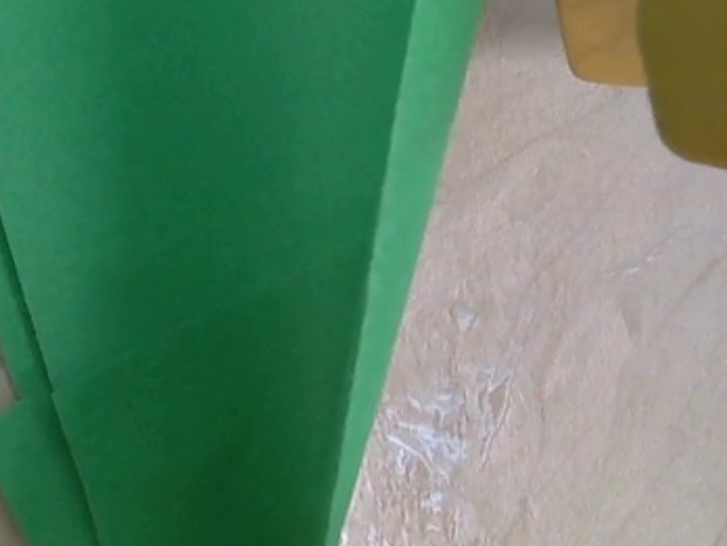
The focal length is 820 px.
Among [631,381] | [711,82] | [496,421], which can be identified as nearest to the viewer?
[711,82]

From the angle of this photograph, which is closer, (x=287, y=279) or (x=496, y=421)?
(x=287, y=279)

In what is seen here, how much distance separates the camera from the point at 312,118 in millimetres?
104

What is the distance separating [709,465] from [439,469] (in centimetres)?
8.4

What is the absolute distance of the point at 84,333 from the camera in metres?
0.08

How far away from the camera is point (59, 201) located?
83 millimetres

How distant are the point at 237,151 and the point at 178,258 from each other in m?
0.01

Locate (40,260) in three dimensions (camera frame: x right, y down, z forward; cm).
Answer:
(-3.3, -0.1, 8.0)

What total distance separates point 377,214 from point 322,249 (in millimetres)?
12

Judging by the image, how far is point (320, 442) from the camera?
0.324 feet

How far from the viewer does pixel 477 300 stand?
126 mm

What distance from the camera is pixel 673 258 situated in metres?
0.17

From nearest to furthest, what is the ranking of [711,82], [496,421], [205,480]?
[711,82], [205,480], [496,421]

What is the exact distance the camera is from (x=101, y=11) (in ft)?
0.29

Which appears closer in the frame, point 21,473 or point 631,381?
point 21,473

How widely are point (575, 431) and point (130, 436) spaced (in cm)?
8.3

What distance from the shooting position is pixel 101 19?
0.292 feet

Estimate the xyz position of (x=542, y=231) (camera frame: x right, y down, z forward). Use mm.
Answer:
(29, -7, 139)

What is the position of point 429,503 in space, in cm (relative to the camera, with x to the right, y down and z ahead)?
(0.9, 3.3, 11.5)

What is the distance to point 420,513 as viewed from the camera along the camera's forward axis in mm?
114

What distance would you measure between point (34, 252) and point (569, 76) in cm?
10.3

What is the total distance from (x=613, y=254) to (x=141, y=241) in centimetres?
9.5

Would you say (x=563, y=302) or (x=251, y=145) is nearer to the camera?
(x=251, y=145)
